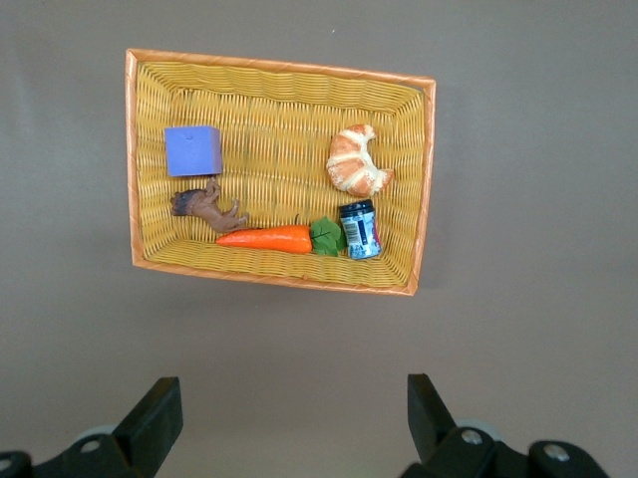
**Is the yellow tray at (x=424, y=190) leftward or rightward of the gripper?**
Right.

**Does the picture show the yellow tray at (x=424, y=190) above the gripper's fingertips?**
Yes.

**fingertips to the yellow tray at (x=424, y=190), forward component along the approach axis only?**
~361 millimetres.

